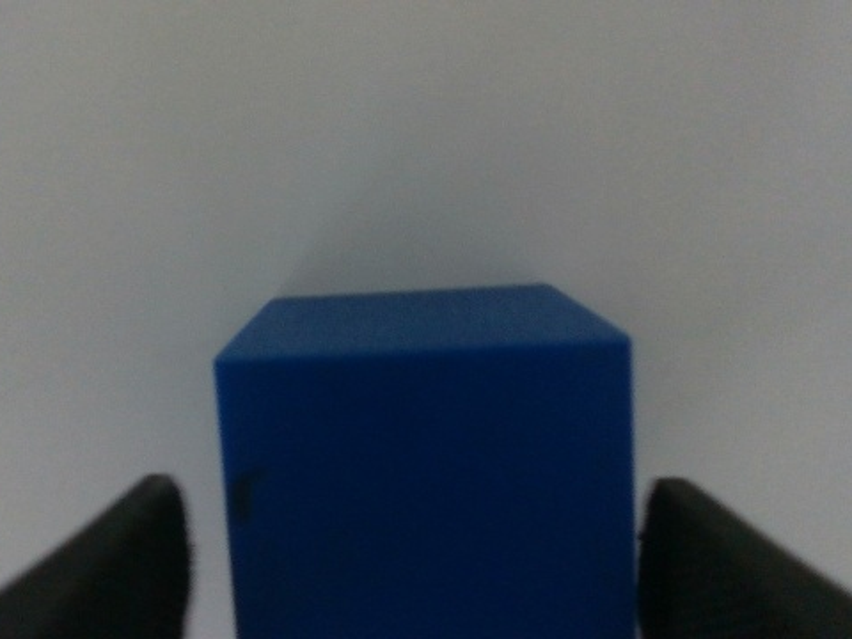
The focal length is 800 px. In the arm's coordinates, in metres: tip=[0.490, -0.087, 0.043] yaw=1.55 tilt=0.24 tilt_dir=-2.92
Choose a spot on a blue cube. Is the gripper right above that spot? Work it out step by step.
Blue cube: pixel (425, 460)
Going straight down, the gripper lands at: (416, 531)
Error right in the image ~ 0.001 m
Error up in the image ~ 0.013 m
Image right, in the arm's axes = (cos(yaw), sin(yaw)) = (cos(1.55), sin(1.55)) = (0.021, 1.000)
Image up, in the arm's axes = (-sin(yaw), cos(yaw)) = (-1.000, 0.021)
Move = error right * image right + error up * image up = 0.001 * (0.021, 1.000) + 0.013 * (-1.000, 0.021) = (-0.013, 0.001) m
New position = tip + move = (0.490, -0.087) + (-0.013, 0.001) = (0.477, -0.086) m
Length of the move = sqrt((-0.013)**2 + 0.001**2) = 0.013 m
Lined up (within 0.02 m)? 0.013 < 0.02, so yes
